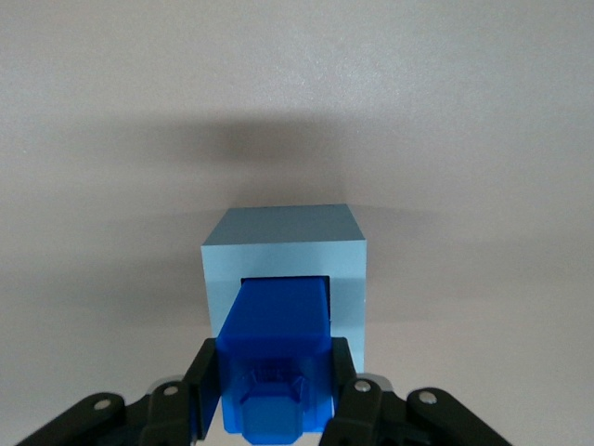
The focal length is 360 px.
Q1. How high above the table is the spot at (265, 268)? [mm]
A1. 78 millimeters

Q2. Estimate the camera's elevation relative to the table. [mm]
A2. 260 millimeters

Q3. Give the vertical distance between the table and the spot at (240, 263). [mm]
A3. 78 millimeters

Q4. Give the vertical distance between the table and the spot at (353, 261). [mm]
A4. 78 millimeters

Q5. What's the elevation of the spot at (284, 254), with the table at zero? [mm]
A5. 78 millimeters

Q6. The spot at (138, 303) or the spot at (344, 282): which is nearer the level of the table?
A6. The spot at (138, 303)

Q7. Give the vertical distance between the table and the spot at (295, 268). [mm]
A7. 78 millimeters

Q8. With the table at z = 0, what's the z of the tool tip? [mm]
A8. 129 millimeters

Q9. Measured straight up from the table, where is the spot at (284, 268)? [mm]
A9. 78 millimeters

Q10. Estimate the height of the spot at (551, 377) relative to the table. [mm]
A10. 0 millimeters

